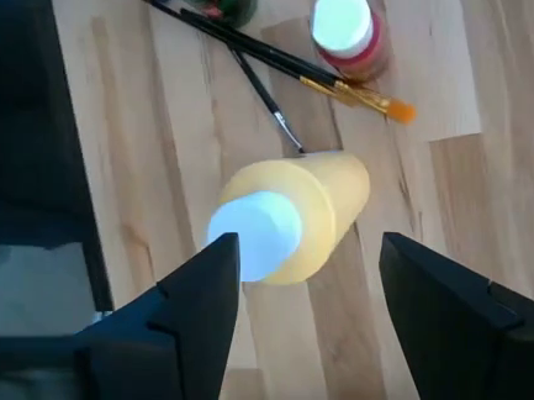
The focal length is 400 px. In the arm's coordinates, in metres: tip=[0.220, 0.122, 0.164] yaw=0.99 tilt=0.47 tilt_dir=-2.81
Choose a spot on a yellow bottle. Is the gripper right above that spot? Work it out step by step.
Yellow bottle: at (289, 217)
Spot straight below the gripper: (390, 187)
Gap right in the image ≈ -0.017 m
Gap up in the image ≈ 0.003 m
Image right, in the arm's axes = (cos(yaw), sin(yaw)) = (cos(0.99), sin(0.99)) = (0.549, 0.836)
Image up, in the arm's axes = (-sin(yaw), cos(yaw)) = (-0.836, 0.549)
Move = gap right × image right + gap up × image up = -0.017 × (0.549, 0.836) + 0.003 × (-0.836, 0.549) = (-0.012, -0.013) m
New position = tip + move = (0.220, 0.122) + (-0.012, -0.013) = (0.208, 0.109) m
Distance to move = √((-0.012)² + (-0.013)²) = 0.018 m
Lined up (within 0.02 m)? 0.018 < 0.02, so yes
